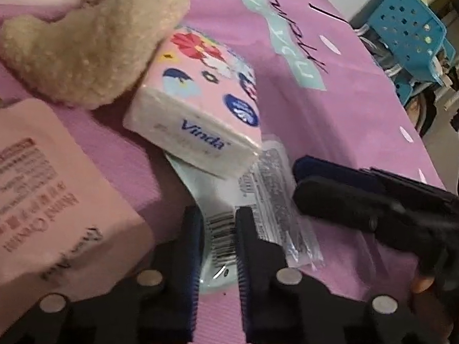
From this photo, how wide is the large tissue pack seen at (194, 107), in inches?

roughly 1.9in

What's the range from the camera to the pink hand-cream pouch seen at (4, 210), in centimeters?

roughly 7.4cm

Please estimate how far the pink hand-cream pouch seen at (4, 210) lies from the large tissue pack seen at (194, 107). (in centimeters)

roughly 7.1cm

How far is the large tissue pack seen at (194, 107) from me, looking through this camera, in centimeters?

roughly 10.9cm

